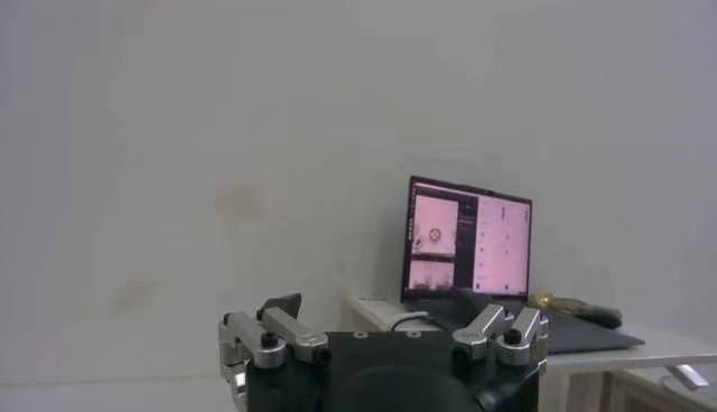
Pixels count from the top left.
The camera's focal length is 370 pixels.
Question: As seen in the photo, which lies farther from the camera: the laptop at pixel (469, 249) or the spot at (626, 384)?
[1] the spot at (626, 384)
[2] the laptop at pixel (469, 249)
Answer: 1

Question: Is the spot at (610, 368) or is the spot at (483, 151) the farther one from the camera?
[1] the spot at (483, 151)
[2] the spot at (610, 368)
Answer: 1

Question: What distance is there between the spot at (438, 199) and the laptop at pixel (469, 249)?
[1] 5 inches
[2] 8 inches
Answer: 1

Question: Which of the spot at (89, 176) and the spot at (438, 199) is at the greater distance from the camera?
[1] the spot at (89, 176)
[2] the spot at (438, 199)
Answer: 2

Question: Straight-line distance, the spot at (483, 151) to the spot at (610, 368)?
[1] 21 inches
[2] 125 inches
[3] 38 inches
[4] 69 inches
Answer: 1

